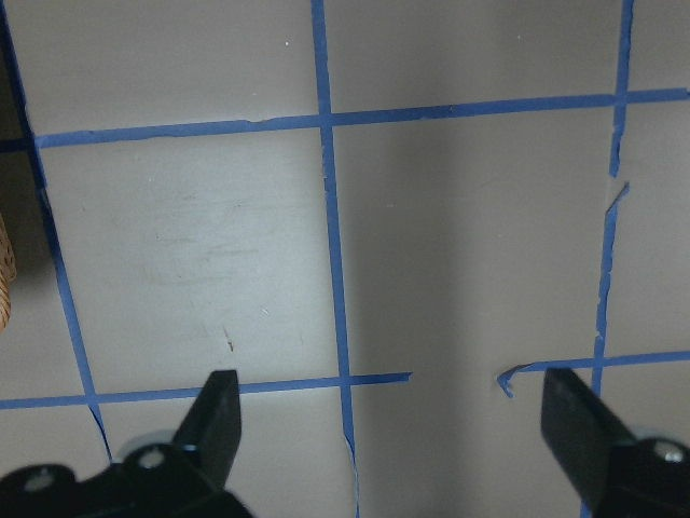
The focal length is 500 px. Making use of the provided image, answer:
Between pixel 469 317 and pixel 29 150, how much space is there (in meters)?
0.402

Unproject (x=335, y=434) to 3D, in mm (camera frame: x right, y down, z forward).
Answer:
(-18, 175, 497)

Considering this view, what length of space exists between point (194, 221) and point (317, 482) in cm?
29.1

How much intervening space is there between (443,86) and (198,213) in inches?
8.98

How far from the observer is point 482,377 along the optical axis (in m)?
0.482

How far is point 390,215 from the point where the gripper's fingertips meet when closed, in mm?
286

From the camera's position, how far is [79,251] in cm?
43.7

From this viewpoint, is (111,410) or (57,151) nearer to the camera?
(57,151)

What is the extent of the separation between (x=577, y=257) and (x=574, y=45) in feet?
0.579

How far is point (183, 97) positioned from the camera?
15.84 inches

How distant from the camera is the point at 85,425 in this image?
48.8cm

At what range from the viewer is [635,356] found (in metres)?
0.480

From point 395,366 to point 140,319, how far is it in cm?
23.8

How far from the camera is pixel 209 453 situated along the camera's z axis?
4.57 inches

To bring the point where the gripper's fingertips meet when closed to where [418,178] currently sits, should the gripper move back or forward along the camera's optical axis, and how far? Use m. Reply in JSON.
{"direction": "forward", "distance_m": 0.266}

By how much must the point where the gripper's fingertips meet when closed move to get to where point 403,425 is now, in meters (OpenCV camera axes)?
(0.038, 0.127, 0.337)

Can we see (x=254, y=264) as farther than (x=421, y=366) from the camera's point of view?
No

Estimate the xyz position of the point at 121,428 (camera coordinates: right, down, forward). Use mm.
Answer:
(-226, 167, 489)

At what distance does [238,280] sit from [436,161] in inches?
7.87

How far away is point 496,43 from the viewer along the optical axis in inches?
15.56

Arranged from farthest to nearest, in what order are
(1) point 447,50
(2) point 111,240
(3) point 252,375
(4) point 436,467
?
(4) point 436,467, (3) point 252,375, (2) point 111,240, (1) point 447,50

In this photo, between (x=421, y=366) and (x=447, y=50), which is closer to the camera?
(x=447, y=50)

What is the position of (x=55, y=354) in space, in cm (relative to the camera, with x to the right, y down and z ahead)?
(-27.6, 9.0, 46.5)

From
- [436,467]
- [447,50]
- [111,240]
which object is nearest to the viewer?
[447,50]

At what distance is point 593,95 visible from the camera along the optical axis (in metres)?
0.408

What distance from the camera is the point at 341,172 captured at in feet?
1.385

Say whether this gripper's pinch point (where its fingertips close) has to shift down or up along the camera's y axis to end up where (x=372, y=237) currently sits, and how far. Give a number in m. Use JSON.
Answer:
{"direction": "up", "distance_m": 0.055}
